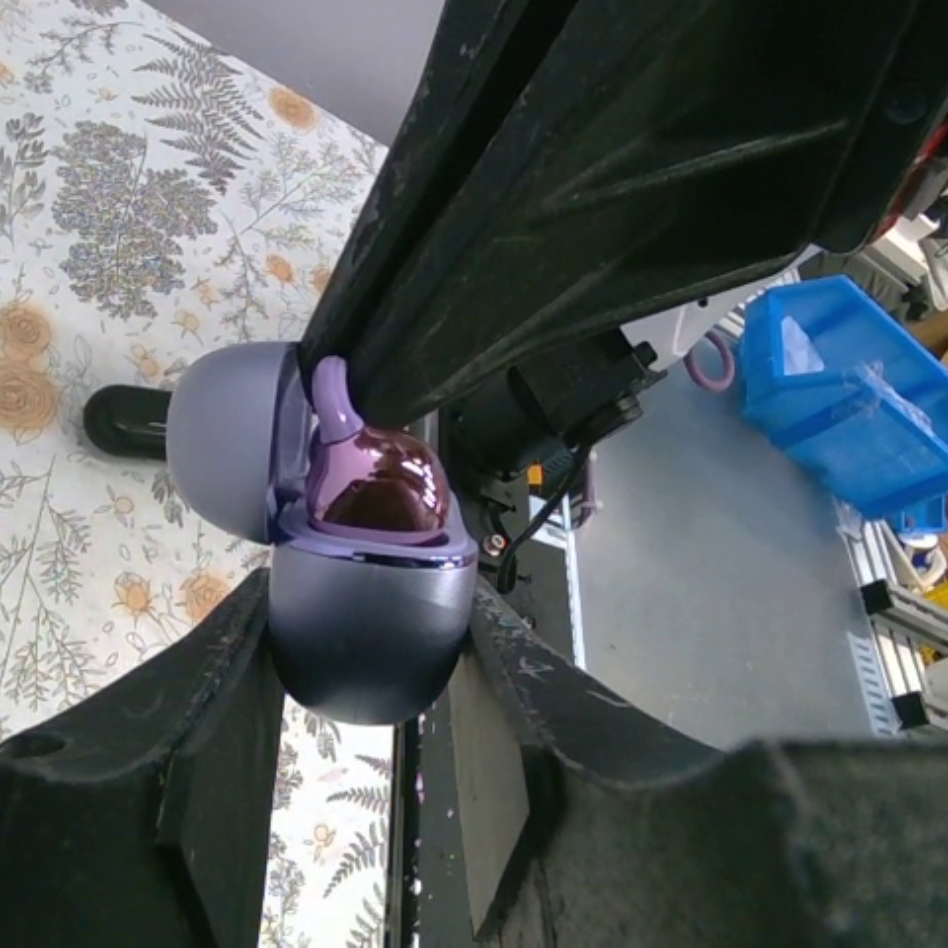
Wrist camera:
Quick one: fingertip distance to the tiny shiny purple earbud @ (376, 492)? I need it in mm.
47 mm.
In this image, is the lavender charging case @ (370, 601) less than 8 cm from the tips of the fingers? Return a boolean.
True
